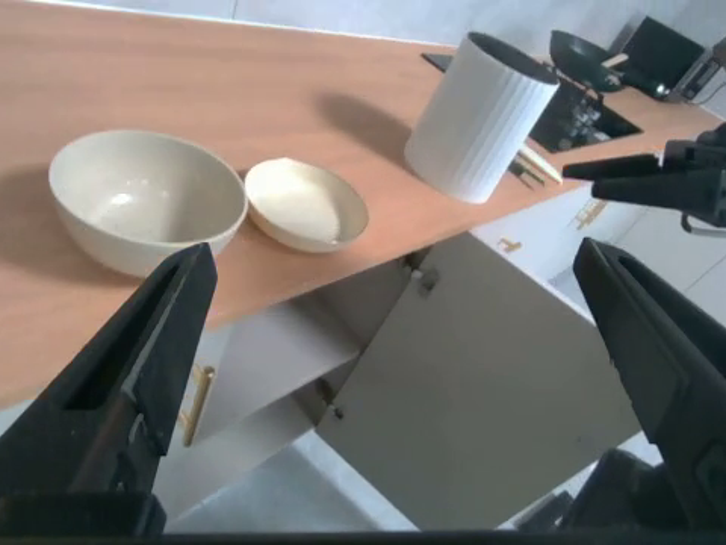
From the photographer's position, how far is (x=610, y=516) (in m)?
0.566

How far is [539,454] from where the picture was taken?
75.6 centimetres

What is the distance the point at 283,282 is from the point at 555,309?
40.0 centimetres

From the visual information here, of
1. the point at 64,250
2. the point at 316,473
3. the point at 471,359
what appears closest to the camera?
the point at 64,250

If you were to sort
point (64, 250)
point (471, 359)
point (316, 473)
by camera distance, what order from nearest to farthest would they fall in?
point (64, 250) < point (471, 359) < point (316, 473)

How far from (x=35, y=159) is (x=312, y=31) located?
71.7 centimetres

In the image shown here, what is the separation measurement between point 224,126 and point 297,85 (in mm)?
227

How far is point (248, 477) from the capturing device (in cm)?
103.2

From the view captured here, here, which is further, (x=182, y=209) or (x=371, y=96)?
(x=371, y=96)

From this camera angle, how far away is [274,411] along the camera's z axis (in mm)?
1033

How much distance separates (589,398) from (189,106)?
65.4 cm

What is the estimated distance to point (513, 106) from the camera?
2.027 feet

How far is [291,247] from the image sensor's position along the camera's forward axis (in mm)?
483

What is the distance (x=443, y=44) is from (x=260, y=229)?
1.127 metres

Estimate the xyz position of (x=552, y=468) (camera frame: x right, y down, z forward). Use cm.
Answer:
(29.0, 30.0, 75.1)

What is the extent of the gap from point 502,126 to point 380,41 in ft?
2.150

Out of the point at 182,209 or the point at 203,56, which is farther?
the point at 203,56

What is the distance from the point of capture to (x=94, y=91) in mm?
553

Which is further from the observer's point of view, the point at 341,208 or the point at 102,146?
the point at 341,208

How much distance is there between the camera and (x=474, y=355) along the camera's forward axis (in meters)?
0.759

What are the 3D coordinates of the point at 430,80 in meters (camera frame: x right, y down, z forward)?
(0.144, -0.414, 1.071)

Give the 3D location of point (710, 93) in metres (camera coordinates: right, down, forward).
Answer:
(1.336, -0.690, 1.895)

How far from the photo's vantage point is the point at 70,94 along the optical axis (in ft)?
1.736
